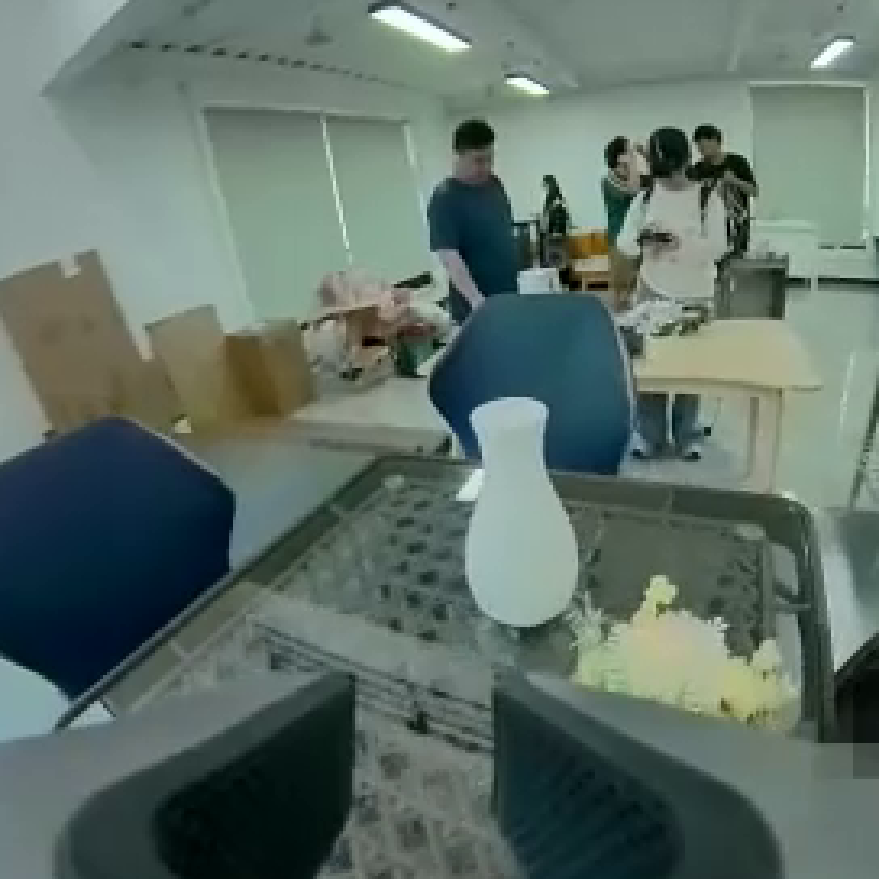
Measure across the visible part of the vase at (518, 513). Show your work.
Real size: about 7.9 cm
Edges: (473, 513), (567, 513)
Apparent size = 567 - 473 = 94 px
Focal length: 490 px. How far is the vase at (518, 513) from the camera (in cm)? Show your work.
Distance from the camera = focal length * real size / apparent size = 490 * 7.9 / 94 = 41.2 cm
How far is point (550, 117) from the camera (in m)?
5.306
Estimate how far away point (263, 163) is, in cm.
385.4
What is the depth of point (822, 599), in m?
0.381
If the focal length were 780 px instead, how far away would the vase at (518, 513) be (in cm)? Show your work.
Distance from the camera = focal length * real size / apparent size = 780 * 7.9 / 94 = 65.6 cm
